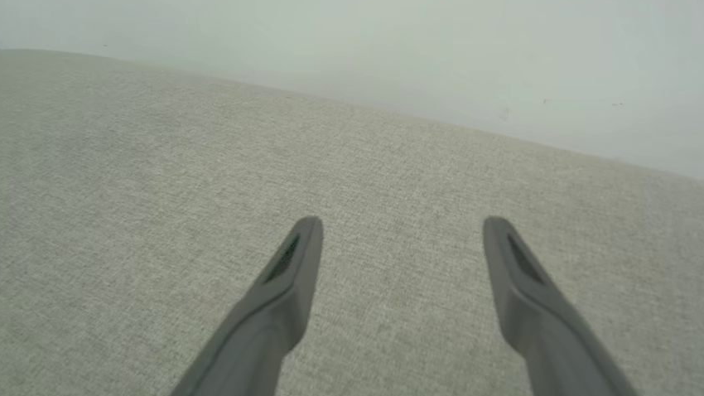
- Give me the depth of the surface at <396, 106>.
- approx. 20.1in
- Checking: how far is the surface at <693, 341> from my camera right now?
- approx. 6.0in
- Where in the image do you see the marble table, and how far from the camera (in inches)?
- I don't see the marble table anywhere in the frame.
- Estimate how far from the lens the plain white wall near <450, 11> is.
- approx. 16.4in
